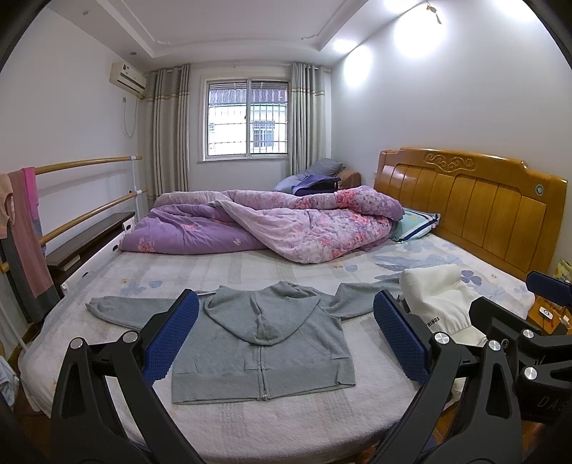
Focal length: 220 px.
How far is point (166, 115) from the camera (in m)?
2.697
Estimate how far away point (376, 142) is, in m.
2.093
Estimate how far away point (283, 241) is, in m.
0.994
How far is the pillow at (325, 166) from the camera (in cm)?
302.8
